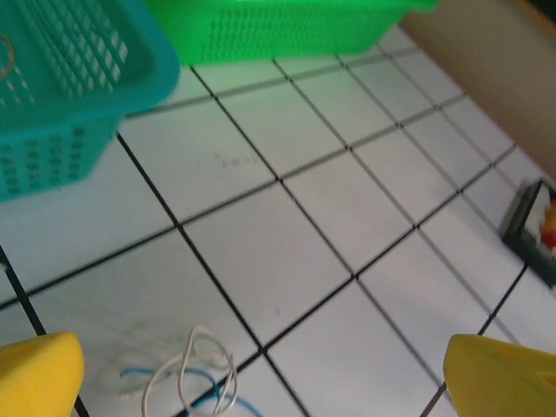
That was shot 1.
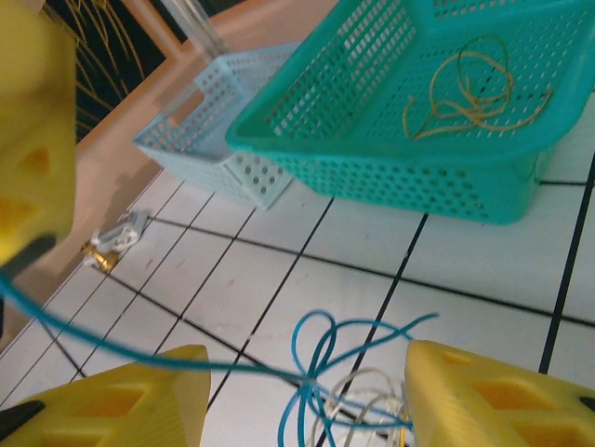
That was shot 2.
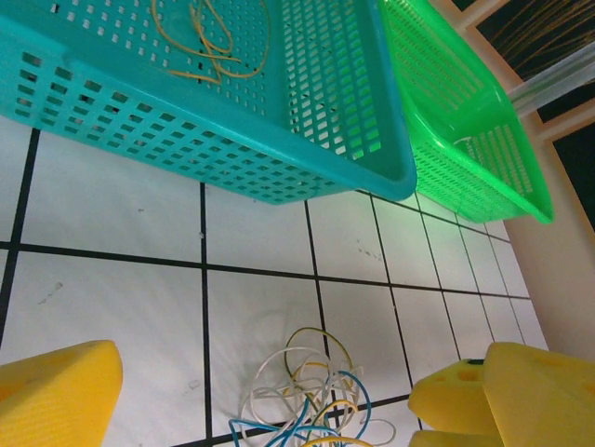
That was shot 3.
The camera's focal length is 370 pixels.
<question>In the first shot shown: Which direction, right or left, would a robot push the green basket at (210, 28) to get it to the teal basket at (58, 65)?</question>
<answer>left</answer>
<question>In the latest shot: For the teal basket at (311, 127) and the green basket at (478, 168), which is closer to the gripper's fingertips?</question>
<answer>teal basket</answer>
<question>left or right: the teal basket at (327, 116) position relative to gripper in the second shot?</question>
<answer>right</answer>
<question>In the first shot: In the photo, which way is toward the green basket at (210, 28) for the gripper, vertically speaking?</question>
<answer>up</answer>
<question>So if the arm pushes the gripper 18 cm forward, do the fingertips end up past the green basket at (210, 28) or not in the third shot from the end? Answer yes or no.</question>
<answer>No</answer>
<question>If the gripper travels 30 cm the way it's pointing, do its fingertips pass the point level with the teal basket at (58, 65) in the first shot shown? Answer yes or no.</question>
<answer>Yes</answer>
